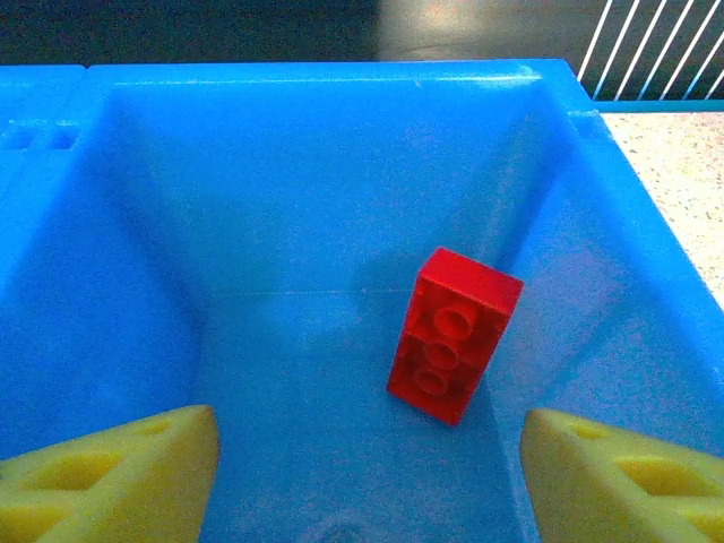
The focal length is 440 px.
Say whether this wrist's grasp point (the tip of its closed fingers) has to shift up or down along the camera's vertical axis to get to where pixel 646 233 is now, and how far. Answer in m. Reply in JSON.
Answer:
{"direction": "up", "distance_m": 0.042}

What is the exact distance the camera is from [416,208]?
176 millimetres

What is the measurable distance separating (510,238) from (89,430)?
146 millimetres

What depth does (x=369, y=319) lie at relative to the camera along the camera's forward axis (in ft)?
0.667

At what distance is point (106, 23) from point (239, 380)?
26.8 centimetres

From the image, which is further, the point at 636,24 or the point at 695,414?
the point at 636,24

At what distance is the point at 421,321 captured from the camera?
0.145 meters

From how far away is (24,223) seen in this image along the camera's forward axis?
0.096 m

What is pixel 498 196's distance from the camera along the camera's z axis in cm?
16.6

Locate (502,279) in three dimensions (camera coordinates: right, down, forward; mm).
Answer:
(43, 3, 133)

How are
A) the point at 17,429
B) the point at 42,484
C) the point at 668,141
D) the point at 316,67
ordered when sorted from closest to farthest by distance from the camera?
1. the point at 42,484
2. the point at 17,429
3. the point at 316,67
4. the point at 668,141

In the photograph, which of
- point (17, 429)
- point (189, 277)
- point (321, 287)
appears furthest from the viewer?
point (321, 287)

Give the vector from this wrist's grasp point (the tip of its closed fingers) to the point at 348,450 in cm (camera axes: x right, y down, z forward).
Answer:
(-0.6, 3.6, 7.7)

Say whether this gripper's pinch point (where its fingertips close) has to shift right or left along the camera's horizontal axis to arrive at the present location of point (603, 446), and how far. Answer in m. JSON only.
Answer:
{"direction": "right", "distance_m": 0.038}

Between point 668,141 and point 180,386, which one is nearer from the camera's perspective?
point 180,386

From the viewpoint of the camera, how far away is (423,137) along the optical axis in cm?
15.0

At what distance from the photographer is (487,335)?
0.441 ft

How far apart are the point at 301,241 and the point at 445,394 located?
0.084m

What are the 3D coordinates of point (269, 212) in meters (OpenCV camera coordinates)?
(-0.036, -0.023, 0.172)

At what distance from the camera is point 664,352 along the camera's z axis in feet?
0.285

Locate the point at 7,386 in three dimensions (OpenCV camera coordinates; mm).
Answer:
(-71, 23, 87)

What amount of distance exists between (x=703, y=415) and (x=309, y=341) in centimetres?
14.6

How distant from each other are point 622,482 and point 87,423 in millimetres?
119

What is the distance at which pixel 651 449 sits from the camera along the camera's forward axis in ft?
0.231

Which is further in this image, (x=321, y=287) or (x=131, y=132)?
(x=321, y=287)

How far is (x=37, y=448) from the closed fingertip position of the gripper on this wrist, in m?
0.072

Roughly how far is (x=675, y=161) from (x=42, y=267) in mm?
342
